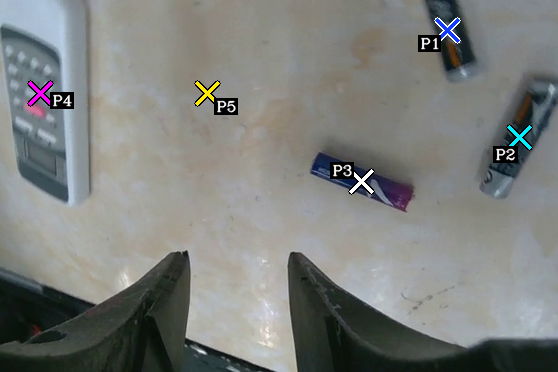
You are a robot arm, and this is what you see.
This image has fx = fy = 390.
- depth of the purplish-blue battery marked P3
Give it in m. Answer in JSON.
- {"result_m": 0.164}
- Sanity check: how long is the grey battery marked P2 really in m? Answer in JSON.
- {"result_m": 0.042}
